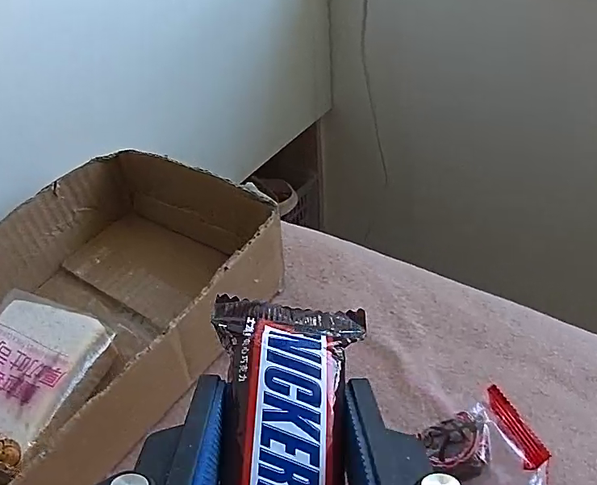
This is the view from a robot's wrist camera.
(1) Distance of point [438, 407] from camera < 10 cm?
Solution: no
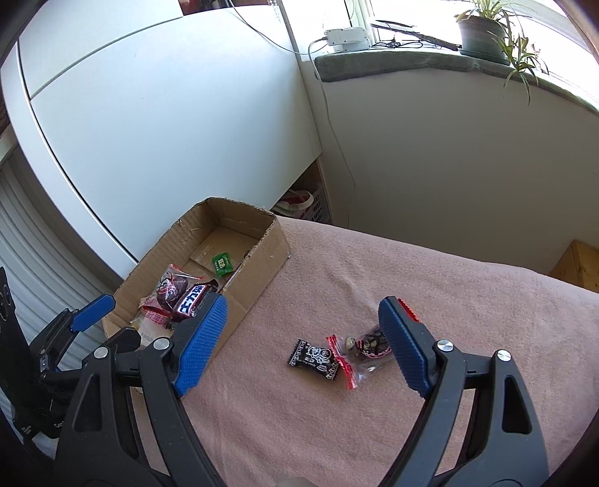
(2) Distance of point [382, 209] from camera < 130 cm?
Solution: yes
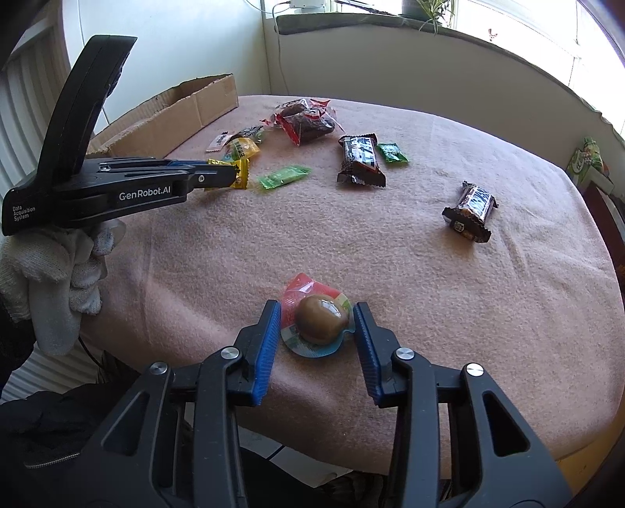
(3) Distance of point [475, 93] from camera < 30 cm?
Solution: no
